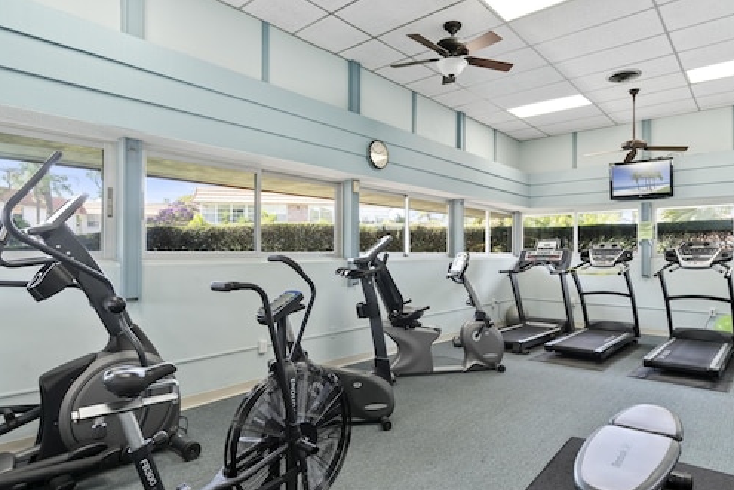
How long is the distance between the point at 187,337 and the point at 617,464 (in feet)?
11.2

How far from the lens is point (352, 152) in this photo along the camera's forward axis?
5128mm

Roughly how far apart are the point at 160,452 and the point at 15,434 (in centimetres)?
99

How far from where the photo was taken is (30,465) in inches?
98.8

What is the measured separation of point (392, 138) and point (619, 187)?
407cm

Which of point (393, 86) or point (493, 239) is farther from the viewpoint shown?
point (493, 239)

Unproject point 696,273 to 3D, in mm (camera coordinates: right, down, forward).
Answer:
(5236, 458, 6507)

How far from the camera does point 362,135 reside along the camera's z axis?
526cm

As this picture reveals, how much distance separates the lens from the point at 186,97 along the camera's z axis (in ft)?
12.4

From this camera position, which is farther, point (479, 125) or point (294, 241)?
point (479, 125)

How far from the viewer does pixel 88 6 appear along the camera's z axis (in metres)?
3.46

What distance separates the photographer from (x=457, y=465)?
2723 millimetres

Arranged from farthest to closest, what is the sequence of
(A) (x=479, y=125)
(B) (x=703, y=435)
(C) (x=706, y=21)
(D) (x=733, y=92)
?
(A) (x=479, y=125), (D) (x=733, y=92), (C) (x=706, y=21), (B) (x=703, y=435)

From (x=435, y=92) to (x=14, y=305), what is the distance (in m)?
5.29

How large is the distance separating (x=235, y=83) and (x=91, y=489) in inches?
128

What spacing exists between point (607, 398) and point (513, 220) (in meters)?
5.31

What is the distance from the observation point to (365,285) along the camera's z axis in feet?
13.8

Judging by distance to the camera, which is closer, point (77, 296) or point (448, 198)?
point (77, 296)

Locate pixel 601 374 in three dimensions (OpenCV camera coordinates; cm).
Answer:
(268, 148, 471)

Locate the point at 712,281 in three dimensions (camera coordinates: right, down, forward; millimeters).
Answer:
(5370, 562, 6335)

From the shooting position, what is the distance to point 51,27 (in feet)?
10.3

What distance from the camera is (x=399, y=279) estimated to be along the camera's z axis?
5887mm

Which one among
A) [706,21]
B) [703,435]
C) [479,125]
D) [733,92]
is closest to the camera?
[703,435]
